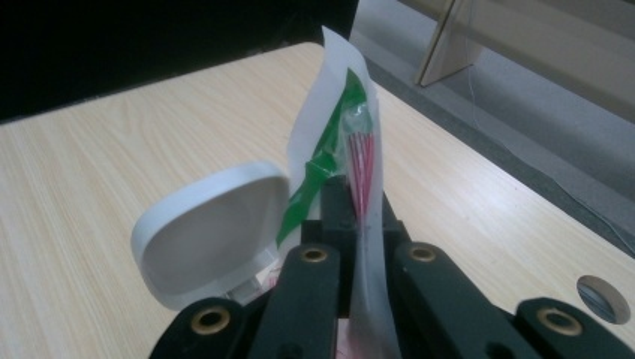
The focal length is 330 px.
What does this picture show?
A dark robot gripper holds a white and green packet with pink sticks or stripes above a light wood table, near a white rounded container or lid.
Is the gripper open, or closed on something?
Closed on something
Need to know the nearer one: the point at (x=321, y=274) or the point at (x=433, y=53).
The point at (x=321, y=274).
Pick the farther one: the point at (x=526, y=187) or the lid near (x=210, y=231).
The point at (x=526, y=187).
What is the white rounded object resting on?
It is resting on the light wood table.
